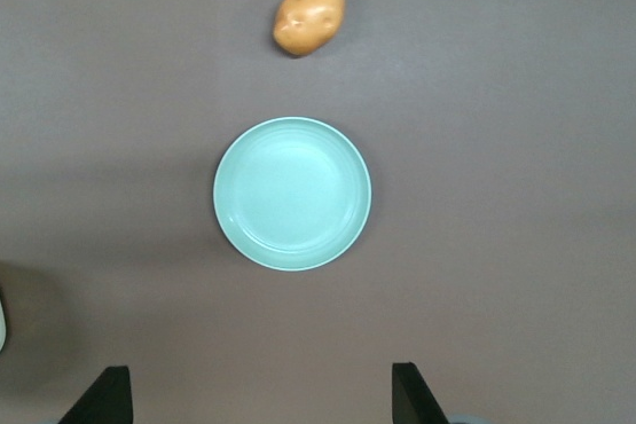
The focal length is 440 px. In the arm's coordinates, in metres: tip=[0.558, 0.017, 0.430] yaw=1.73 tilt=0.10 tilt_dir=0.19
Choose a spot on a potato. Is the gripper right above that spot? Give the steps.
Potato: at (309, 15)
Going straight down, the gripper lands at: (286, 174)
Gap right in the picture ≈ 0.032 m
Gap up in the picture ≈ 0.183 m
Picture right, in the arm's axes = (cos(yaw), sin(yaw)) = (cos(1.73), sin(1.73)) = (-0.159, 0.987)
Picture up, in the arm's axes = (-sin(yaw), cos(yaw)) = (-0.987, -0.159)
Move = gap right × picture right + gap up × picture up = 0.032 × (-0.159, 0.987) + 0.183 × (-0.987, -0.159) = (-0.186, 0.002) m
Target = tip + move = (0.558, 0.017) + (-0.186, 0.002) = (0.372, 0.019) m
Length of the move = √((-0.186)² + 0.002²) = 0.186 m
Lined up (within 0.02 m)? 0.186 ≥ 0.02, so no
